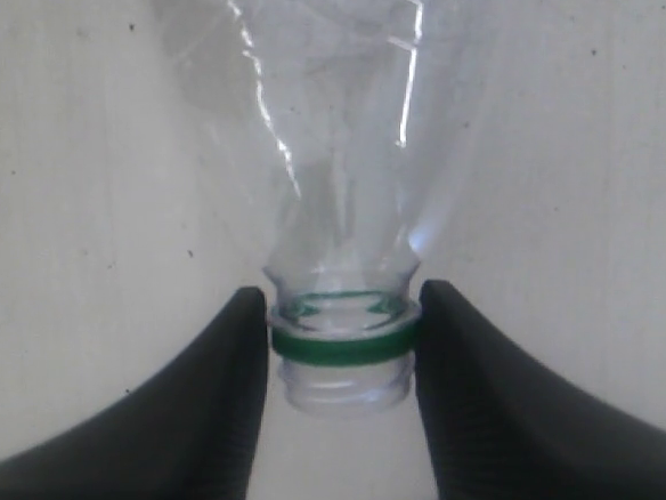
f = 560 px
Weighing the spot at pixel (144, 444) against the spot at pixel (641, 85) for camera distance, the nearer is the spot at pixel (144, 444).
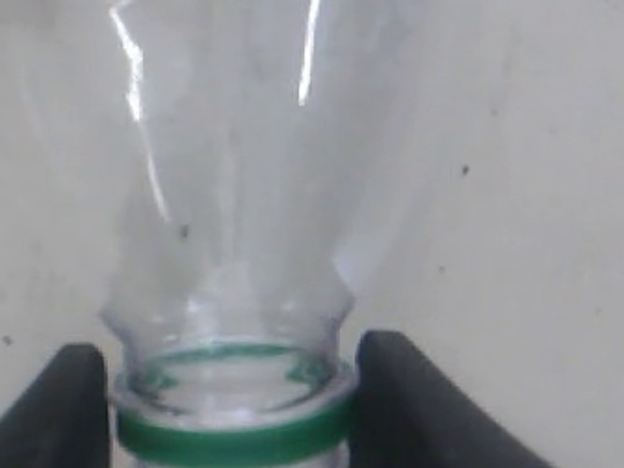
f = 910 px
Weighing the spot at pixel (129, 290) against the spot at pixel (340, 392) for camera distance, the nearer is the spot at pixel (340, 392).
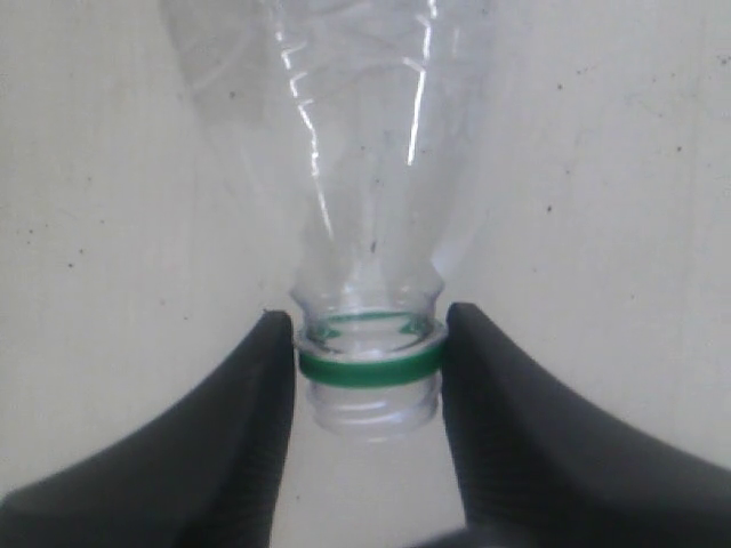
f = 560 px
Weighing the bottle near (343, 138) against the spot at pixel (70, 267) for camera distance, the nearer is the bottle near (343, 138).
